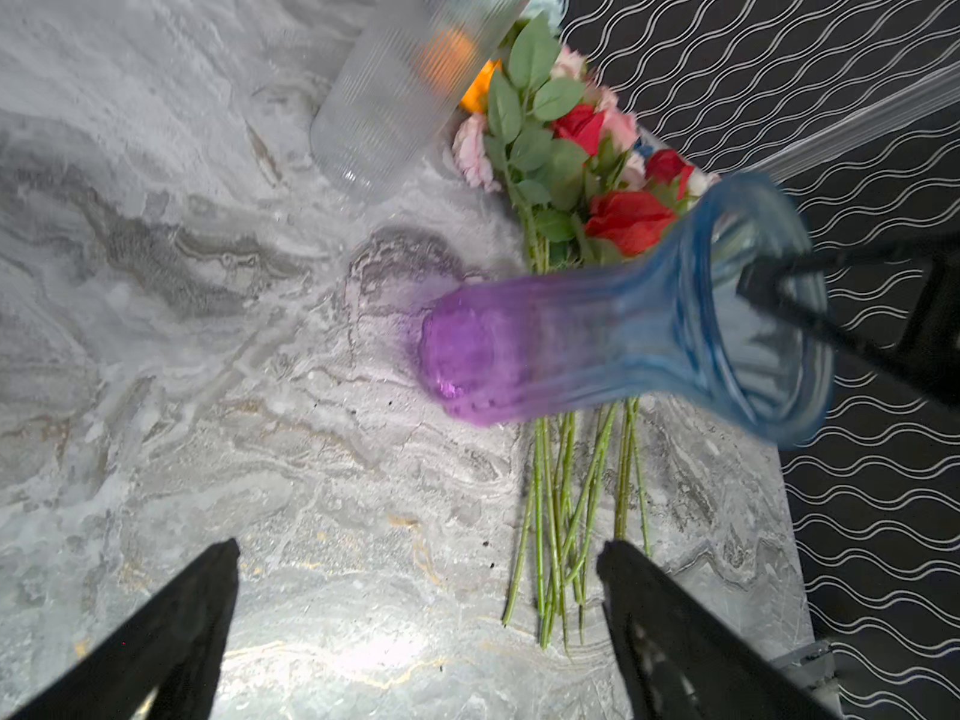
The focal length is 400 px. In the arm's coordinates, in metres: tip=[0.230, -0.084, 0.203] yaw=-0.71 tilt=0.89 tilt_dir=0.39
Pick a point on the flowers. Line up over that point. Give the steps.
Flowers: at (560, 168)
Going straight down, the gripper lands at: (264, 507)
Error right in the image ≈ 0.224 m
Error up in the image ≈ 0.276 m
Image right, in the arm's axes = (cos(yaw), sin(yaw)) = (cos(-0.71), sin(-0.71)) = (0.758, -0.652)
Image up, in the arm's axes = (-sin(yaw), cos(yaw)) = (0.652, 0.758)
Move = error right × image right + error up × image up = 0.224 × (0.758, -0.652) + 0.276 × (0.652, 0.758) = (0.350, 0.063) m
Goal = tip + move = (0.230, -0.084) + (0.350, 0.063) = (0.580, -0.021) m
Distance to move = √(0.350² + 0.063²) = 0.356 m
Lined up already (within 0.02 m)? 0.356 ≥ 0.02, so no
